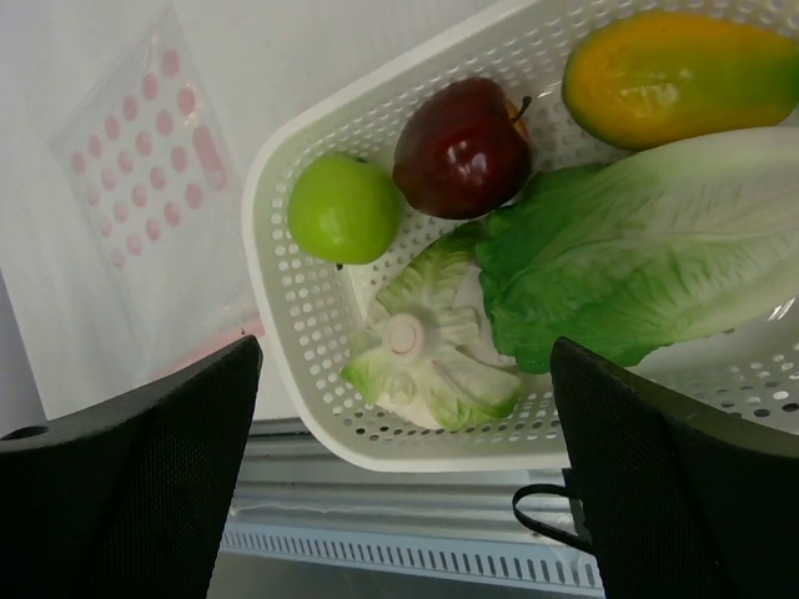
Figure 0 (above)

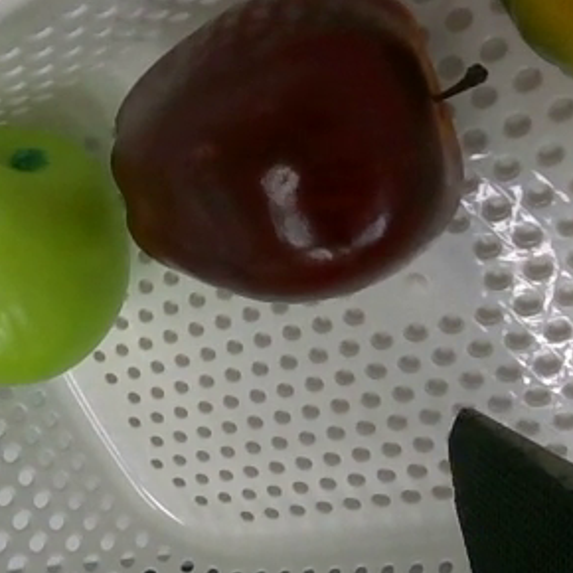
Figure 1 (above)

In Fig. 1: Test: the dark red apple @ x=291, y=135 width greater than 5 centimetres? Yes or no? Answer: Yes
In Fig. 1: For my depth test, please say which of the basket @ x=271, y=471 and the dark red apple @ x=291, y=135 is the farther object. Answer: basket
